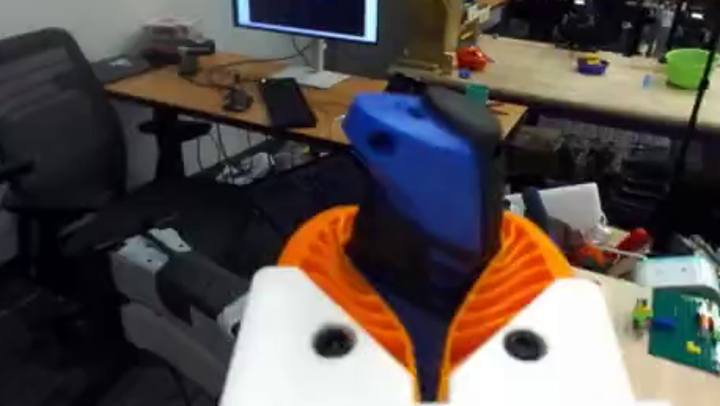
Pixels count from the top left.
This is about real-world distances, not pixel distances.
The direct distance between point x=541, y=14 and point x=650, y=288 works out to 13.1 feet.
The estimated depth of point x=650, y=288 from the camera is 2.8 feet.
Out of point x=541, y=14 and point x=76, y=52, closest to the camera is point x=76, y=52.
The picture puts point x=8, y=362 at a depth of 6.3 feet.
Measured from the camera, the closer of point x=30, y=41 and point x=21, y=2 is point x=30, y=41.
